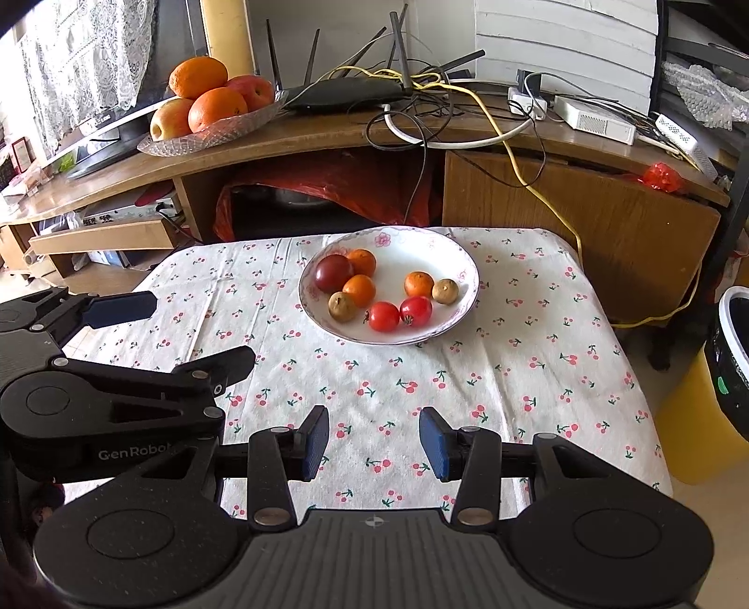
1. Would someone be mistaken to describe the small red tomato at pixel (417, 307) as smaller than the white floral plate at pixel (401, 250)? Format: JSON
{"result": "no"}
2. For the sentence 'the small red tomato at pixel (417, 307) is ___ than the white floral plate at pixel (401, 250)', which word would give a wrong statement, bigger or smaller? Format: JSON
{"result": "bigger"}
